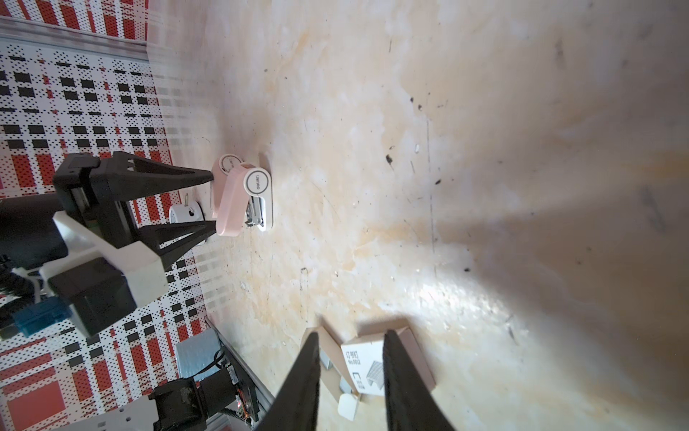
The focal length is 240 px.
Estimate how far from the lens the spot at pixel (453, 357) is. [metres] 0.120 metres
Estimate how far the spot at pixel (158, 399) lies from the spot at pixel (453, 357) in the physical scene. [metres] 0.496 metres
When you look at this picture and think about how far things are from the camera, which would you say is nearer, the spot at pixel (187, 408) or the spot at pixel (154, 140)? the spot at pixel (187, 408)
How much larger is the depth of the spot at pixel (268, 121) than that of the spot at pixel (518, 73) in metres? 0.135 metres
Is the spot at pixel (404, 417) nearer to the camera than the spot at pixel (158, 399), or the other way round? the spot at pixel (404, 417)
